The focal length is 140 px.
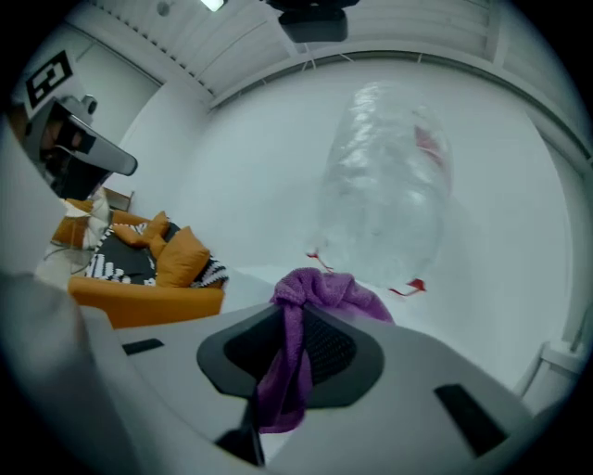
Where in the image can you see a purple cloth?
[319,291]

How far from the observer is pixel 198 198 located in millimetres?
1096

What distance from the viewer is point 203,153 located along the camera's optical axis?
52.27 inches

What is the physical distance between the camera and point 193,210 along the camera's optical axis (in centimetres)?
110.1

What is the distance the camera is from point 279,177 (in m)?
0.709

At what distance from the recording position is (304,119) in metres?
0.727

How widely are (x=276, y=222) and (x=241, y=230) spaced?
0.793 feet

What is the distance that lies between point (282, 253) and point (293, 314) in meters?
0.517

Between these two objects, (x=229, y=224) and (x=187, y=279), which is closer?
(x=187, y=279)

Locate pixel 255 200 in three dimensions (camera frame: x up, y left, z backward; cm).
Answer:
(19.0, 23.3, -75.3)

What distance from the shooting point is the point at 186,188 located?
131.0 centimetres

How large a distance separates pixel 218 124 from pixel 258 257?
6.153 ft

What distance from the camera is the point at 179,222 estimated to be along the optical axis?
4.025 feet

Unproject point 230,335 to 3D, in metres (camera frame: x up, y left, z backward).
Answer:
(-0.053, 0.035, -0.060)

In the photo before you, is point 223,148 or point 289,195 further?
point 223,148

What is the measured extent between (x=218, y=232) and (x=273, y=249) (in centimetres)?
47.3

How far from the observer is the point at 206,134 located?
1506 mm

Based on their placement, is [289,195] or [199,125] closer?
[289,195]
